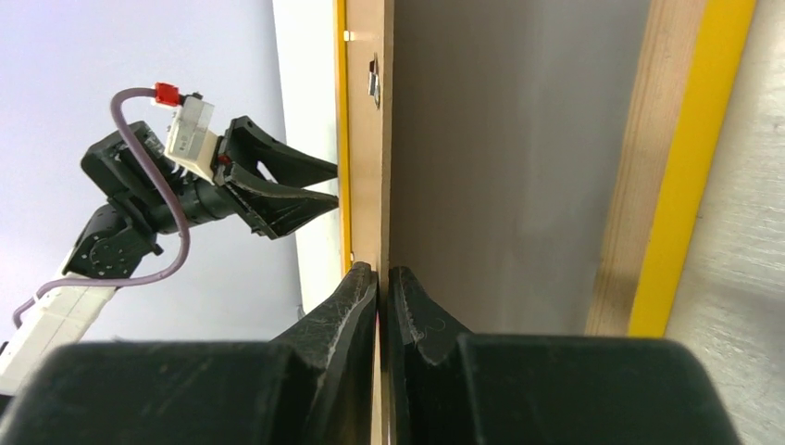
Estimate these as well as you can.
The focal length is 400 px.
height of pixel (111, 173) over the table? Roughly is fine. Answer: approximately 220 mm
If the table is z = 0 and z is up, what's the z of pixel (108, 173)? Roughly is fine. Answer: approximately 223 mm
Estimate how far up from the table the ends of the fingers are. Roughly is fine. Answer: approximately 78 mm
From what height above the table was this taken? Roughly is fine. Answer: approximately 131 mm
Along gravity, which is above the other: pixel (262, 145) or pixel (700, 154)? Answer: pixel (262, 145)
